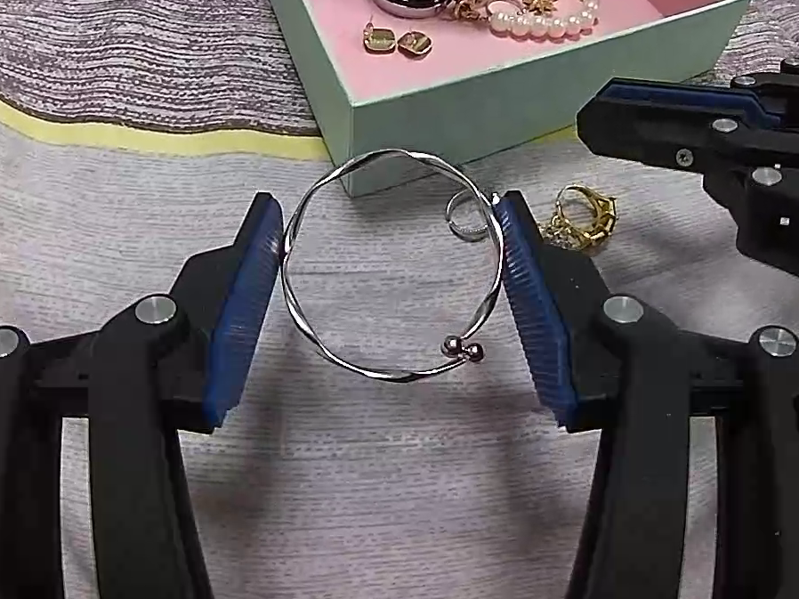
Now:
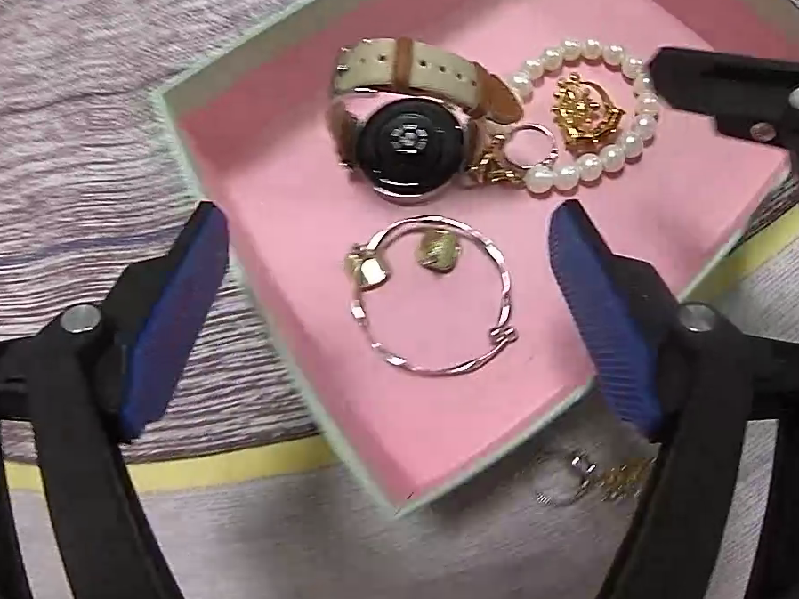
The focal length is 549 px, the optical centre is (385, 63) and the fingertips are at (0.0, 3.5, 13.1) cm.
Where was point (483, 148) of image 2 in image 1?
out of view
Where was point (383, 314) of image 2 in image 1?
[366, 70]
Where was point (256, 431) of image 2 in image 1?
[235, 118]
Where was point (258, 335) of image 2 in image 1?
[263, 60]
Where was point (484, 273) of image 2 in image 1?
[444, 68]
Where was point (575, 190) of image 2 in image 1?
[523, 39]
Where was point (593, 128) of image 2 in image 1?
[548, 7]
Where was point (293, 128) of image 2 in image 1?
out of view
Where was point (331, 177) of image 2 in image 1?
out of view
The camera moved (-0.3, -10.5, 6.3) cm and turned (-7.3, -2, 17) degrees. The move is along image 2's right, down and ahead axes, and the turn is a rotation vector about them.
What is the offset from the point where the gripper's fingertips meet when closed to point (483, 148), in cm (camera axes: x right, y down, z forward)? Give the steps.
In image 1: out of view, so can't triangulate
Estimated depth ≈ 19.0 cm
Right of the camera = (x - centre x) · depth / focal length = (483 - 385) · 19.0 / 549 = 3.4 cm
Down from the camera = (y - centre y) · depth / focal length = (148 - 63) · 19.0 / 549 = 2.9 cm
From the fingertips = (right, down, depth) - fingertips = (3.4, 2.9, 19.0) - (0.0, 3.5, 13.1) = (3.4, -0.6, 5.9) cm
Would the fingertips close on that exact spot? no
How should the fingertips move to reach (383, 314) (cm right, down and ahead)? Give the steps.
In image 1: (366, 70)
Lens distortion: large, but it mostly cancels out here
With the camera's turn undone = (366, 70) rotated by (7.3, 2, -17) degrees = (377, 3)
Parallax in y = 3 - 314 = -311 px
Pixels from centre = 3 - 63 = -60 px
Depth = (focal length · move down - pixels from centre · move ahead) / parallax = (549 · (-10.5) - (-60) · 6.3) / (-311) = (-5764.5 - (-378)) / (-311) = -5386.5 / (-311) = 17.3 cm
Right of the camera ≈ -0.1 cm
Down from the camera ≈ 8.6 cm
From the fingertips = (right, down, depth) - fingertips = (-0.1, 8.6, 17.3) - (0.0, 3.5, 13.1) = (-0.1, 5.1, 4.2) cm
Would the fingertips close on that exact spot? no
